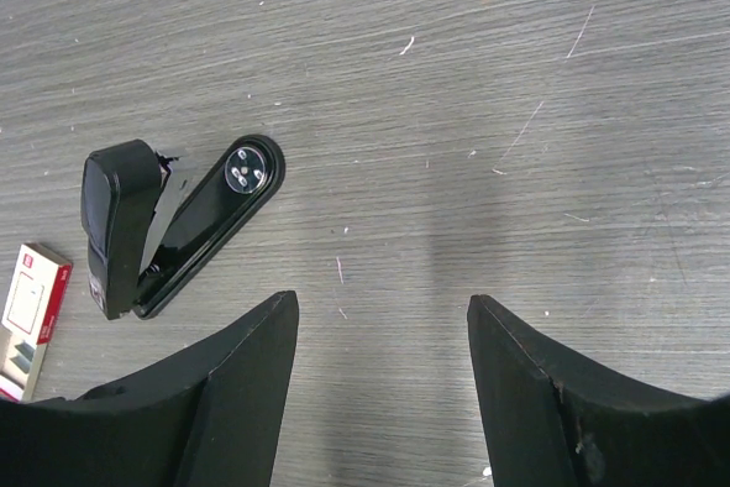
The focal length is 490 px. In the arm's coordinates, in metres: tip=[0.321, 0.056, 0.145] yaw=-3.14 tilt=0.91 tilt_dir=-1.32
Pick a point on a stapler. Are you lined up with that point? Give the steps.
Stapler: pixel (152, 240)
Where the gripper would land, going straight down: (456, 276)
Gap right in the image ≈ -0.166 m
Gap up in the image ≈ 0.020 m
Image right, in the arm's axes = (cos(yaw), sin(yaw)) = (cos(-3.14), sin(-3.14)) = (-1.000, -0.002)
Image up, in the arm's axes = (-sin(yaw), cos(yaw)) = (0.002, -1.000)
Move = gap right * image right + gap up * image up = -0.166 * (-1.000, -0.002) + 0.020 * (0.002, -1.000) = (0.166, -0.020) m
Goal = tip + move = (0.321, 0.056) + (0.166, -0.020) = (0.487, 0.036) m
Length of the move = sqrt(0.166^2 + (-0.020)^2) = 0.167 m
Lined up (within 0.02 m)? 0.167 >= 0.02, so no
